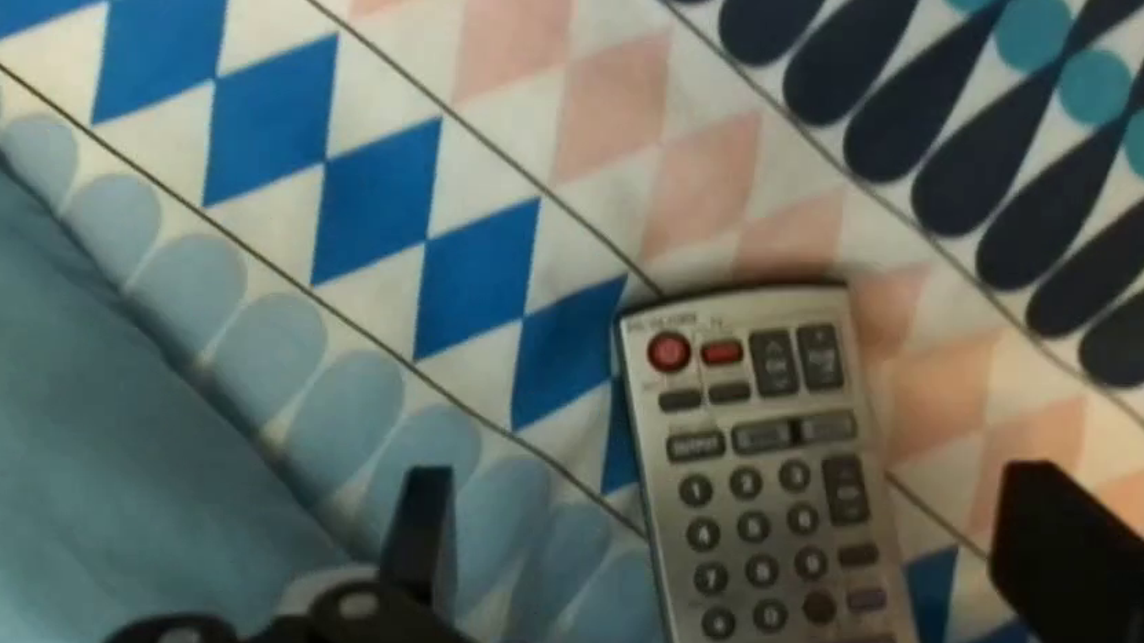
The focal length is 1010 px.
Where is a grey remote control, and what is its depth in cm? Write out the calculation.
Position in the image: (755, 512)
Endpoints: (651, 543), (883, 495)
Apparent size = √((883 - 651)² + (543 - 495)²) = 237 px
Actual size ≈ 4.9 cm
Distance = focal length · actual size / apparent size = 1010 · 4.9 / 237 = 20.9 cm
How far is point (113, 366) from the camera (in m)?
0.173
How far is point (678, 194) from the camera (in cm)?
20.8
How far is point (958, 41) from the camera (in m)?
0.211
